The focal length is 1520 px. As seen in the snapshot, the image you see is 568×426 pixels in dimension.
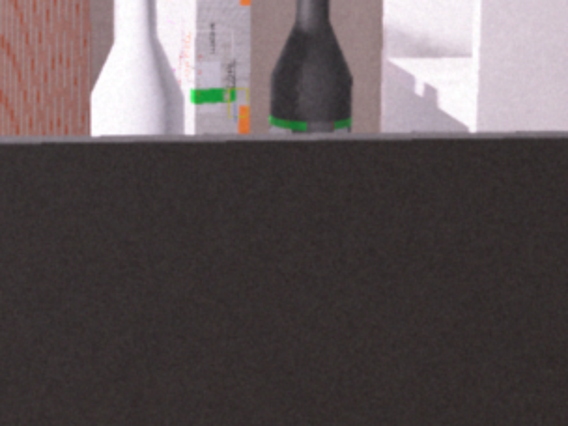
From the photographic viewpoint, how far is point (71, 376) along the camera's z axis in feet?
2.925

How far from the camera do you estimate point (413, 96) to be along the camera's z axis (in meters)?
1.691

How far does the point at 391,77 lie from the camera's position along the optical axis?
1.681m

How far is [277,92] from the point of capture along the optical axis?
4.536 feet

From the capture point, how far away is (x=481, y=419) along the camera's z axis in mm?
932

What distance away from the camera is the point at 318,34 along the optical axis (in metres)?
1.372

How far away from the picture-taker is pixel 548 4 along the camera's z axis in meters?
1.342

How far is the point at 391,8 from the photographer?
1.662 m

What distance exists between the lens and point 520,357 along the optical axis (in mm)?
925
